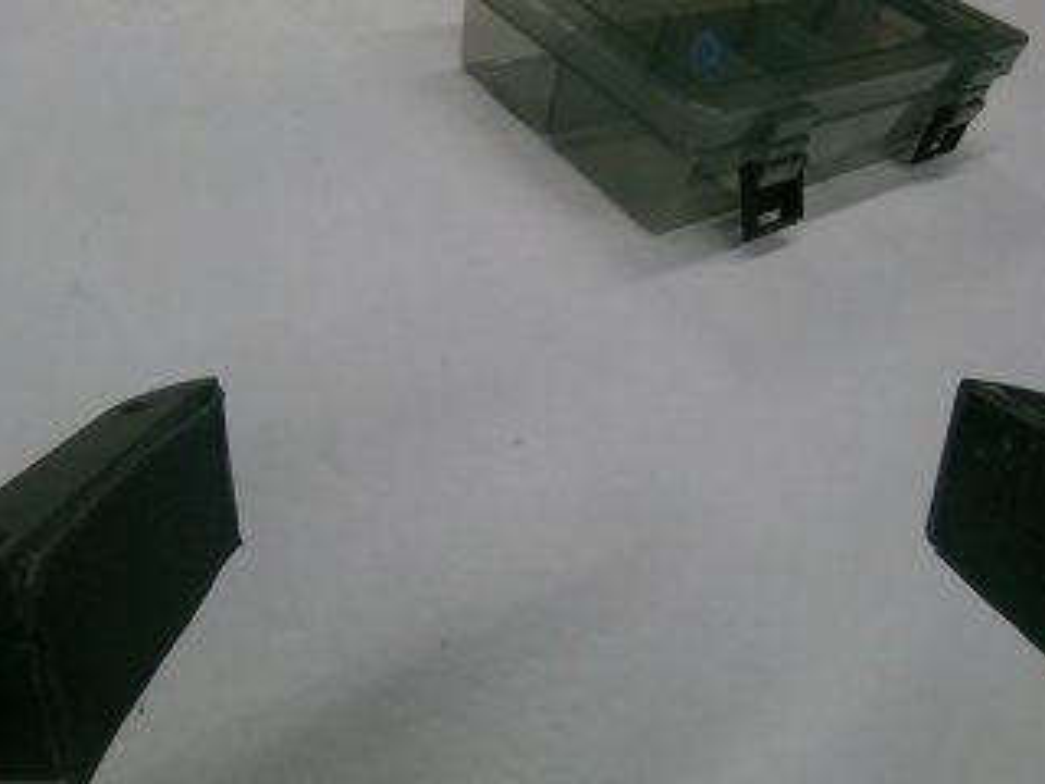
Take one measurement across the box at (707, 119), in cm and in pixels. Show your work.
Real span ≈ 18.3 cm
Edge pixels: (524, 119), (971, 119)
Span in the image = 971 - 524 = 447 px
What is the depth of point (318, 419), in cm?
17.1
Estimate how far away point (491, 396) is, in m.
0.18
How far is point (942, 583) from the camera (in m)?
0.17
